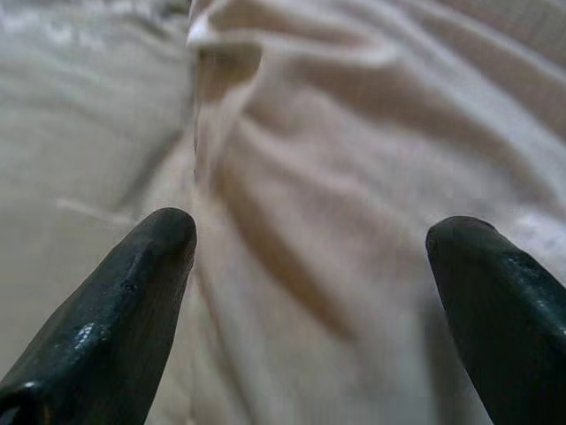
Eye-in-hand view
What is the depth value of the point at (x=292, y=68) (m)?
Approximately 0.143 m.
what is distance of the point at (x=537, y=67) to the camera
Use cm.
Roughly 16.2 cm from the viewpoint.
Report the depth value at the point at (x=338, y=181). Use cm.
Approximately 12.5 cm.
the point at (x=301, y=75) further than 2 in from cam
Yes.
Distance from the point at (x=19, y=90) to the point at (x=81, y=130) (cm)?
It comes to 3.3 cm.
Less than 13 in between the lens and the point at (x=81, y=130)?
Yes.
